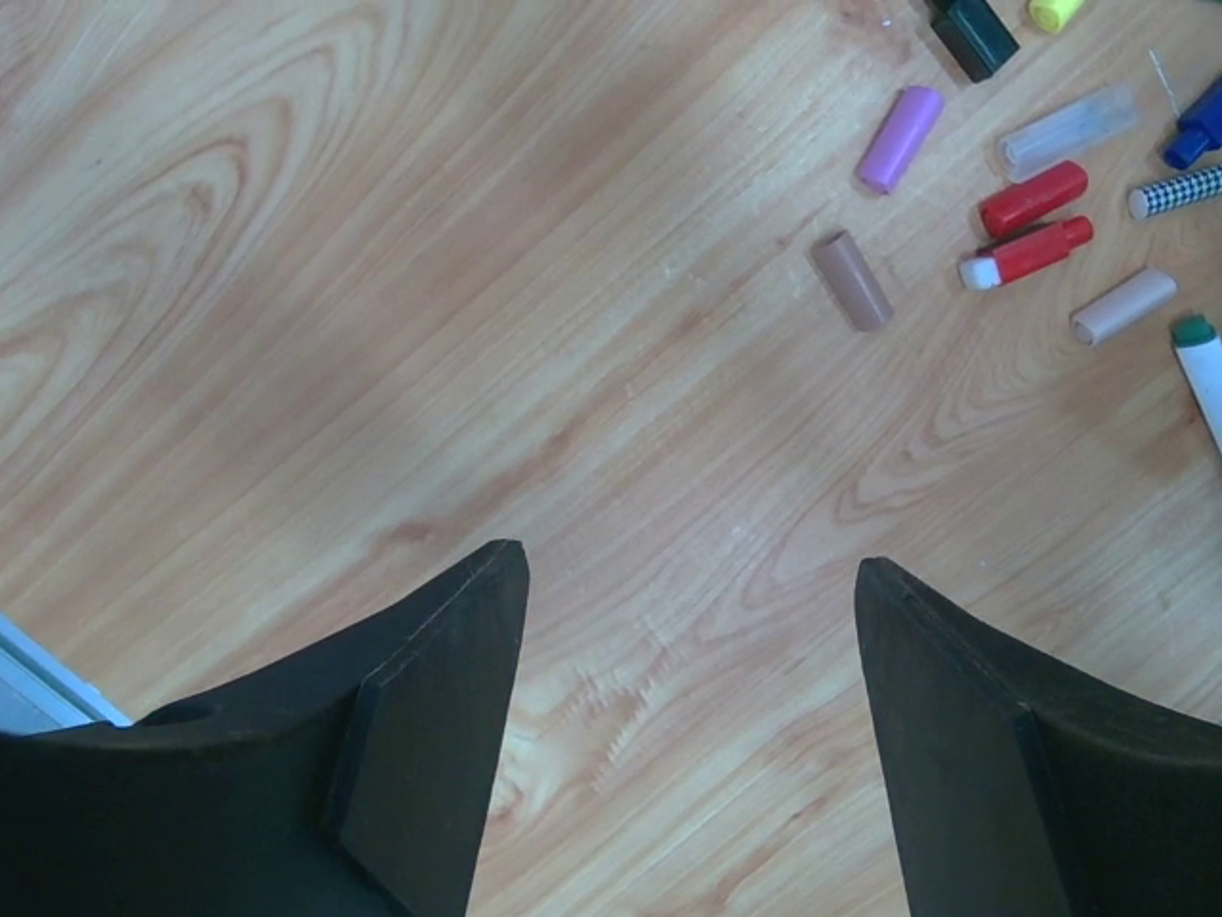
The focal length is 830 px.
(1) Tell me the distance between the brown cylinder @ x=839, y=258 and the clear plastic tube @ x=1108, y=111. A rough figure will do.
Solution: About 95 mm
